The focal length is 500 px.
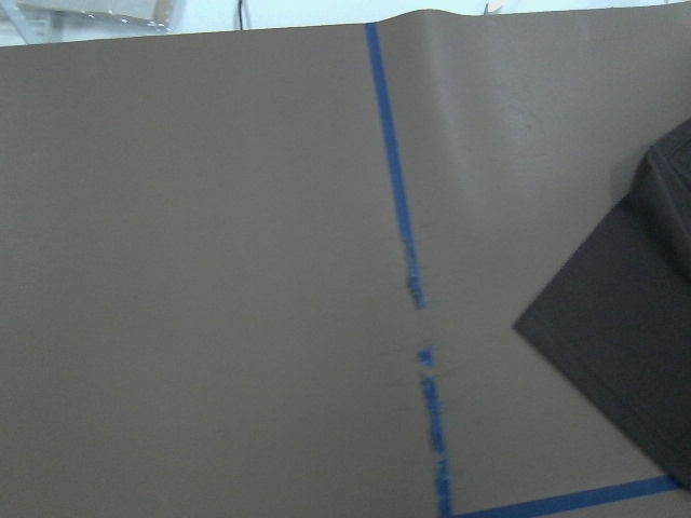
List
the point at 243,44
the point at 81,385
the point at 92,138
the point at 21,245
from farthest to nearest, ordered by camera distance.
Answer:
the point at 243,44
the point at 92,138
the point at 21,245
the point at 81,385

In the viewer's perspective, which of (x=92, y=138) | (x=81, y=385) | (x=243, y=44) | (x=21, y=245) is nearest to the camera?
(x=81, y=385)

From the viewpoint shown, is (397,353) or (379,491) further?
(397,353)

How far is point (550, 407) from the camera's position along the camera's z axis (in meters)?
0.335

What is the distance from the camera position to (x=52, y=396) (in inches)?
11.90

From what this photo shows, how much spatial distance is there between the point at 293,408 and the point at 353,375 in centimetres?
4.4

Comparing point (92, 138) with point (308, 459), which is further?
point (92, 138)

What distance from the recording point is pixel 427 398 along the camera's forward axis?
0.328 m

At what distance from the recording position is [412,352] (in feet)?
1.101

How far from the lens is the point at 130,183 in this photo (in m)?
0.348

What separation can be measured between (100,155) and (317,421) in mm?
236

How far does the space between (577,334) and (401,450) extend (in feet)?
0.488

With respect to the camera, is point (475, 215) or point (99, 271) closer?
point (99, 271)

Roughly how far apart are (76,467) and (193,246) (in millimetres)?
149

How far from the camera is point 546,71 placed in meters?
0.416

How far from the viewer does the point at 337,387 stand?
32.3 cm

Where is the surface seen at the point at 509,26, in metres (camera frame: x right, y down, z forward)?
(0.138, -0.200, 0.426)

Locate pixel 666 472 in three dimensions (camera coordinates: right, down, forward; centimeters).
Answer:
(21.2, 13.9, 33.0)

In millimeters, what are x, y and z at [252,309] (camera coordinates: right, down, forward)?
(-62, 31, 331)

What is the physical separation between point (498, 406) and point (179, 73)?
330mm

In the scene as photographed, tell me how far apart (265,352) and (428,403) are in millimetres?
111

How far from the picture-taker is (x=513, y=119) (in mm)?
399

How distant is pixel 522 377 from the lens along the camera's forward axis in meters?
0.339
